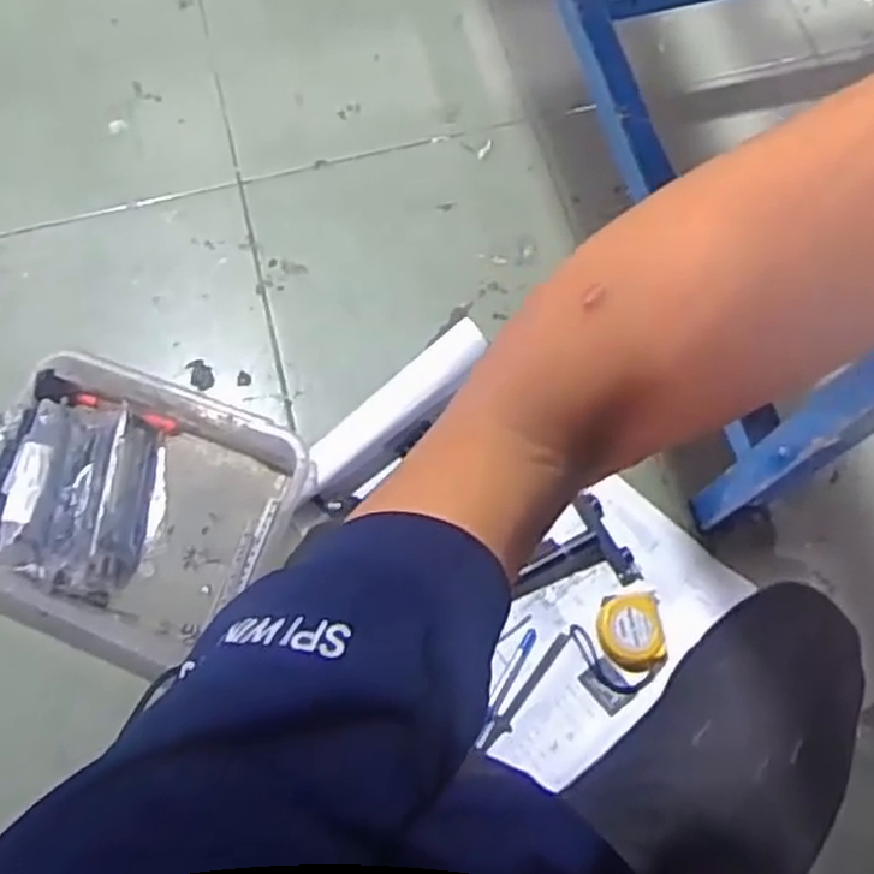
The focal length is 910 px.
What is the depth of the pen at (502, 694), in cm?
94.5
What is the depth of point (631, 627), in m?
0.923
